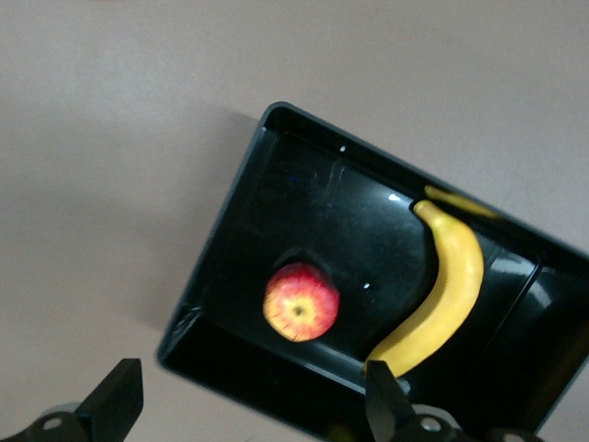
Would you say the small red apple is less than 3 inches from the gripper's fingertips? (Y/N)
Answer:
N
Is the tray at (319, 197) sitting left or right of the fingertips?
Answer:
right
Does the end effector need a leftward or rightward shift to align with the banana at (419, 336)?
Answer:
right
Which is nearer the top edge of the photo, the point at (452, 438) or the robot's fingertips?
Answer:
the robot's fingertips
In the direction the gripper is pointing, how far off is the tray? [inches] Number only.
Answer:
9.2
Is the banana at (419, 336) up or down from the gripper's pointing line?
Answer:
down
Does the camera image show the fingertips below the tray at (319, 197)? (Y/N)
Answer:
Y
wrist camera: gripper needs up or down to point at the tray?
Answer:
up
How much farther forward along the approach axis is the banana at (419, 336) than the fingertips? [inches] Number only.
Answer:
7.8
